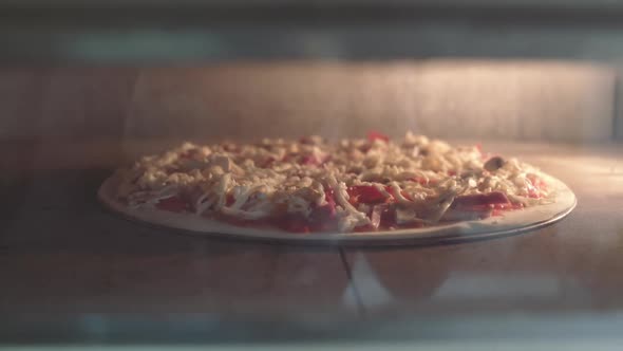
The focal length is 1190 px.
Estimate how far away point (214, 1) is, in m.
0.571
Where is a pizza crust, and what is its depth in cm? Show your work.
Position in the image: (364, 237)
Edge pixels: (98, 195), (563, 216)
Apparent span = sqrt((563 - 98)^2 + (216 - 195)^2) = 465 px
Real span: about 29.3 cm
Distance = focal length * real span / apparent span = 1190 * 29.3 / 465 = 75.0 cm
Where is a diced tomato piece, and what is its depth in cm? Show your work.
Position in the image: (480, 200)
Edge pixels: (452, 203), (507, 198)
Apparent span = sqrt((507 - 452)^2 + (203 - 198)^2) = 55 px
Real span: about 3.5 cm
Distance = focal length * real span / apparent span = 1190 * 3.5 / 55 = 75.7 cm
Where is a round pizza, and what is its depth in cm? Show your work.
Position in the image: (328, 186)
Edge pixels: (100, 189), (563, 186)
Apparent span = sqrt((563 - 100)^2 + (189 - 186)^2) = 463 px
Real span: about 31.0 cm
Distance = focal length * real span / apparent span = 1190 * 31.0 / 463 = 79.7 cm
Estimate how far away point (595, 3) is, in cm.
58.3
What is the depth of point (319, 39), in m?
0.574
